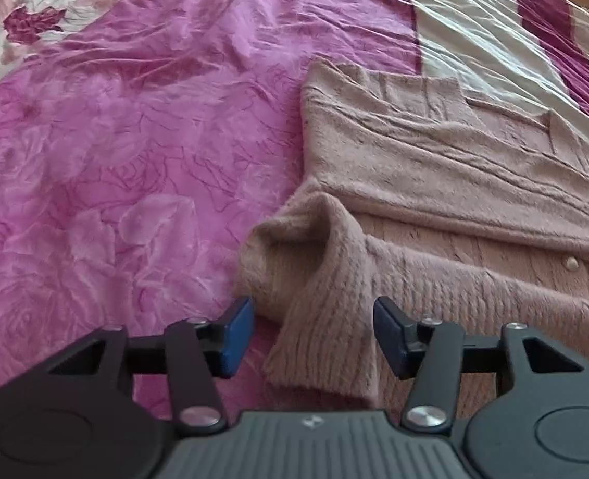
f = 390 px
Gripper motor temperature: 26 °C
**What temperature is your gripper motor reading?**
It reads 26 °C.

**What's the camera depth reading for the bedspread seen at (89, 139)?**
0.256m

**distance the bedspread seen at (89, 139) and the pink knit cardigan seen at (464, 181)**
0.290m

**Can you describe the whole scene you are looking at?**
I see a dusty pink knitted garment, partly folded, resting on a magenta-pink cover with a floral pattern. Striped cream and dark pink fabric is visible at the top right. Black gripper parts with blue pads reach in along the bottom edge.

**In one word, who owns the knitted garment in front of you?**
Unknown

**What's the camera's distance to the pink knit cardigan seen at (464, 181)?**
0.280m

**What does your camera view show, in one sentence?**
A pale pink knitted garment lies partly folded on a bright pink patterned fabric, with black and blue gripper parts in the foreground.

